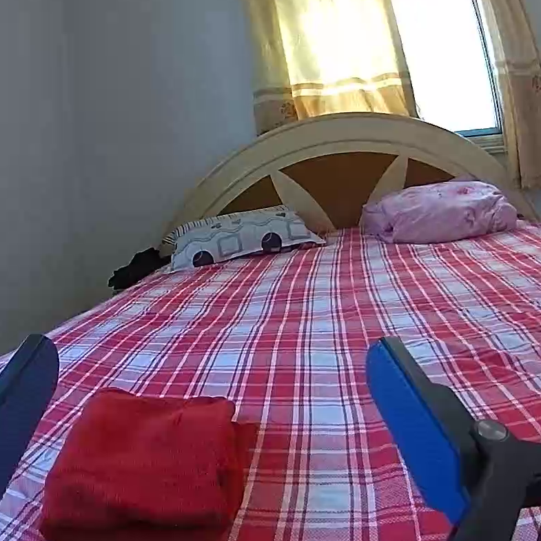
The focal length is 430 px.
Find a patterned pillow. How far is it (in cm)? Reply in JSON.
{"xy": [211, 240], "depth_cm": 162.8}
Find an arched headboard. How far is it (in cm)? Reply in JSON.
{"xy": [327, 165], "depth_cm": 192.9}
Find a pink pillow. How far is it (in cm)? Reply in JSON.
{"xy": [460, 209], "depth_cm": 138.4}
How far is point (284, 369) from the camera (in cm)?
65.0
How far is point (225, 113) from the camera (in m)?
2.095
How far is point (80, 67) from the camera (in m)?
2.299
